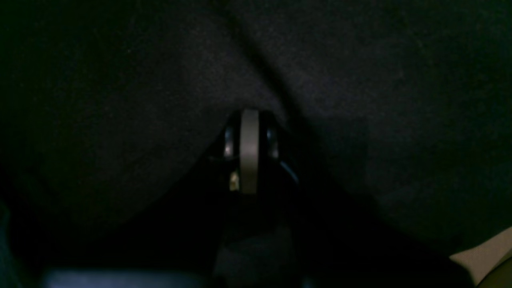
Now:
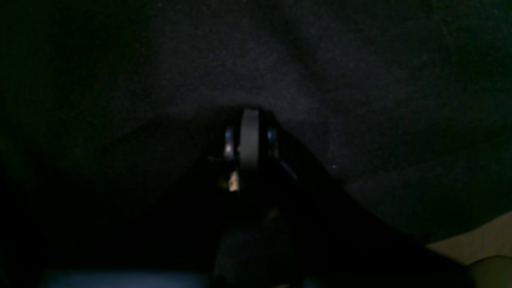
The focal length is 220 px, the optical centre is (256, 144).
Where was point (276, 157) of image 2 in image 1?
on the gripper
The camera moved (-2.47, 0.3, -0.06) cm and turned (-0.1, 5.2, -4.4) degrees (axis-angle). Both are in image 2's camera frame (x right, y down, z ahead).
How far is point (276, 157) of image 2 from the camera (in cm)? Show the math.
In image 1: it moves with the camera, so can't triangulate
Depth by eye ~ 8.1 cm
